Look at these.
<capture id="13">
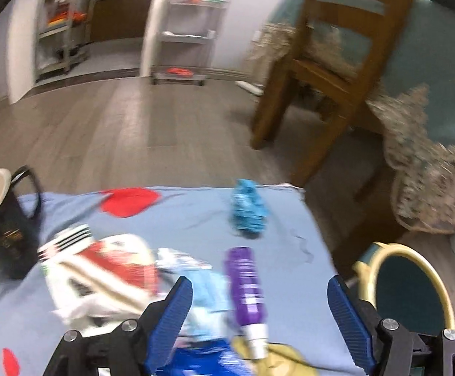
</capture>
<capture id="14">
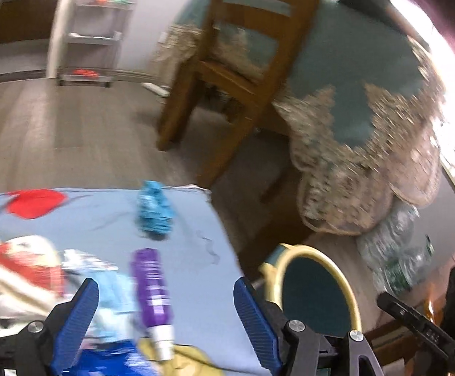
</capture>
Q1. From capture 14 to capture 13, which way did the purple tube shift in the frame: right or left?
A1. Right

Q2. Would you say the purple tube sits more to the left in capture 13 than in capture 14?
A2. No

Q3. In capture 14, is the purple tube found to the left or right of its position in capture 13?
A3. Left

